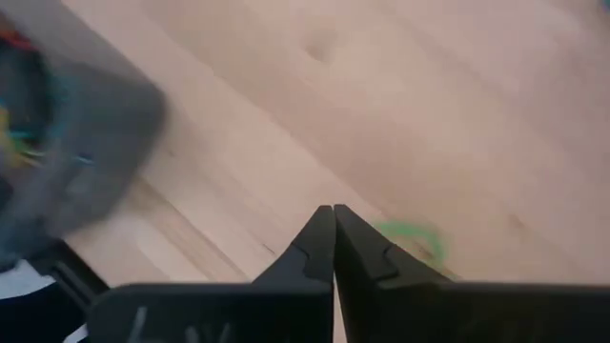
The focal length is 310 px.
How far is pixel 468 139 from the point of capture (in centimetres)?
17.0

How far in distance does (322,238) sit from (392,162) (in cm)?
11.6

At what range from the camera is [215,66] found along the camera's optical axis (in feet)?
0.66

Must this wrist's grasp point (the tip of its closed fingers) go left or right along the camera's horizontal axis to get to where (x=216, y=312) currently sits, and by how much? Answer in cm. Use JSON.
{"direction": "left", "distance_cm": 2.0}

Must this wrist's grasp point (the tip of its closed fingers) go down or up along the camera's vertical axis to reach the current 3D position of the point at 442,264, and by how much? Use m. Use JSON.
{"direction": "down", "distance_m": 0.036}

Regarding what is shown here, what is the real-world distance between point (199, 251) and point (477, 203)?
0.18 meters

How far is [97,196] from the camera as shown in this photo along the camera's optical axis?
201 millimetres

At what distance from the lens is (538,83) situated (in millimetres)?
159

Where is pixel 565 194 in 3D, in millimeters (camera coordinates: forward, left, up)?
(161, -137, -12)

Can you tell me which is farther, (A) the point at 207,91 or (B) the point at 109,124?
(A) the point at 207,91

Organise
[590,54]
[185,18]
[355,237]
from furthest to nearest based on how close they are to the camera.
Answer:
[185,18]
[590,54]
[355,237]

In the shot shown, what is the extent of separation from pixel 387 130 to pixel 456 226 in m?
0.07

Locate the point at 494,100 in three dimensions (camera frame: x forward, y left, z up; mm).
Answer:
(165, -102, 38)

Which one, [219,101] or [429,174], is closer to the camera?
[429,174]

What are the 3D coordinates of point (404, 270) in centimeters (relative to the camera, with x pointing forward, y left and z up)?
(6.3, -2.0, -2.0)

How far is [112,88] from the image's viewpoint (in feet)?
0.56

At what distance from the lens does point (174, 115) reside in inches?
8.40

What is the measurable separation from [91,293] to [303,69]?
0.24 metres

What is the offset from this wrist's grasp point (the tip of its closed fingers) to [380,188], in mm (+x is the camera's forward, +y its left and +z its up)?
(75, -35, 8)

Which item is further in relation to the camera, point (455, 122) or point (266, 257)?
point (266, 257)

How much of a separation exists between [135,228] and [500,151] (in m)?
0.25

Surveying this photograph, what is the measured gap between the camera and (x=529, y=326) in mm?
35

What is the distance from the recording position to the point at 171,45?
0.21m

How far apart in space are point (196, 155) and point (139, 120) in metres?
0.04

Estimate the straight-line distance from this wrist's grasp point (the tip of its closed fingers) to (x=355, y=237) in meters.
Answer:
0.03

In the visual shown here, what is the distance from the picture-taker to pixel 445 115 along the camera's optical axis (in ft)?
0.56

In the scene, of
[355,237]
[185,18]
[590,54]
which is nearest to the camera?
[355,237]
